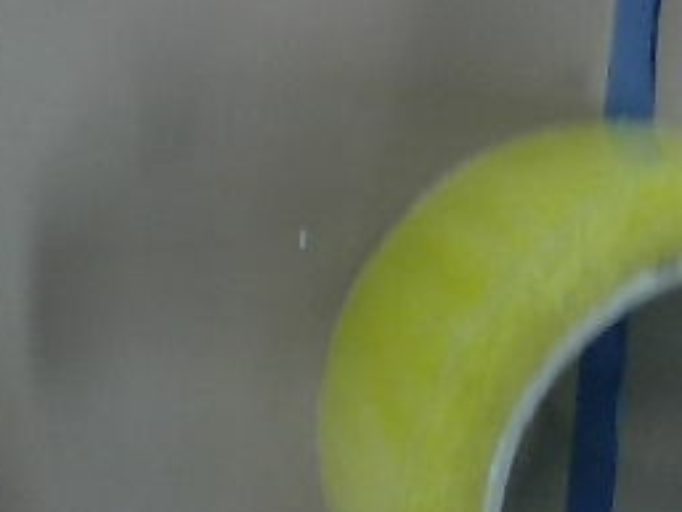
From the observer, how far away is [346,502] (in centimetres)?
21.1

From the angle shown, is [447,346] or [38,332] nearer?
[447,346]

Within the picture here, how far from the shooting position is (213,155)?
0.714 feet

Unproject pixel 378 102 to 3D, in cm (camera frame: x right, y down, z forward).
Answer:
(0.7, -2.8, 22.3)

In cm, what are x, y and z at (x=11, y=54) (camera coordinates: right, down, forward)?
(-5.6, -3.4, 20.7)

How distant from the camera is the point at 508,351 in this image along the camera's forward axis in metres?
0.183

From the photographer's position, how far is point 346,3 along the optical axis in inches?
8.57

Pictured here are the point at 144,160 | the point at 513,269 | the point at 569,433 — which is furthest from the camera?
the point at 569,433

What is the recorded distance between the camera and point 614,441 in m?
0.247

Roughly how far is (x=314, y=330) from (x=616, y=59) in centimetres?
7.5

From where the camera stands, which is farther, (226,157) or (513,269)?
(226,157)

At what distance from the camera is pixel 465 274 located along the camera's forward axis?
0.631 ft

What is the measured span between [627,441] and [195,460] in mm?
85

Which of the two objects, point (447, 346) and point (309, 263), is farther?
point (309, 263)

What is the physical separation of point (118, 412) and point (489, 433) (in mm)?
73

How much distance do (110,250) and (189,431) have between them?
3.7cm

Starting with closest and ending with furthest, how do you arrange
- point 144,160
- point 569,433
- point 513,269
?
1. point 513,269
2. point 144,160
3. point 569,433

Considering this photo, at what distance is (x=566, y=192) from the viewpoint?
0.191 meters

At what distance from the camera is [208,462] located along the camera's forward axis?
22.9 cm

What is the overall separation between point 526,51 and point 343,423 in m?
0.075

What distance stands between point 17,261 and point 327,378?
5.9cm

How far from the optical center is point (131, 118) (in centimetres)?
21.3

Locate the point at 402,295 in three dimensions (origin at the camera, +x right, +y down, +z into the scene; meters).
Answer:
(0.010, 0.006, 0.204)
